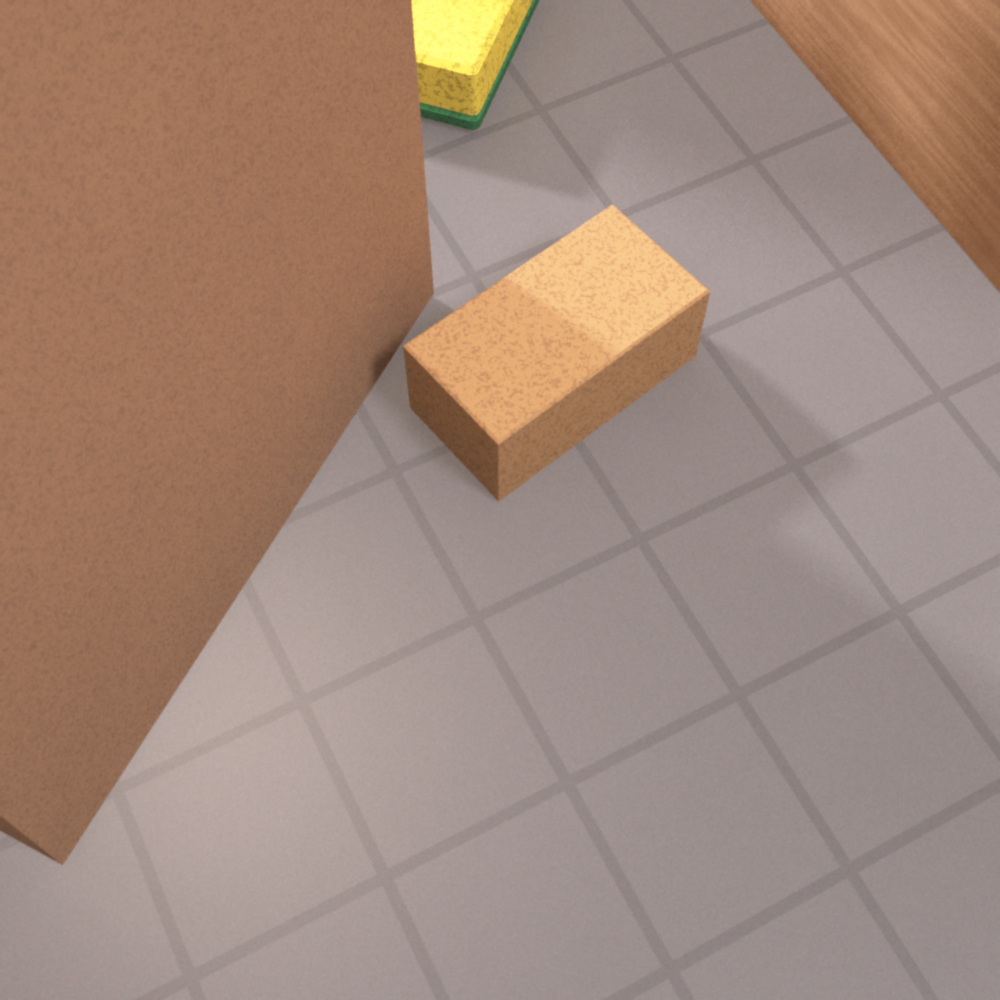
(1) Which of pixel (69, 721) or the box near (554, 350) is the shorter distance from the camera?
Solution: The nearer one is pixel (69, 721).
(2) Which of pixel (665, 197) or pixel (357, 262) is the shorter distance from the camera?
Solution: The nearer one is pixel (357, 262).
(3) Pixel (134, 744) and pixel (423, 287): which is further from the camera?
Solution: Pixel (423, 287), by depth.
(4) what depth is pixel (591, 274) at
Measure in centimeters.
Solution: Its depth is about 38.9 centimetres.
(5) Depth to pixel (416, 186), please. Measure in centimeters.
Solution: 37.6 centimetres.
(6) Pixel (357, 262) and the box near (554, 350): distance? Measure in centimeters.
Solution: Approximately 6.0 centimetres.
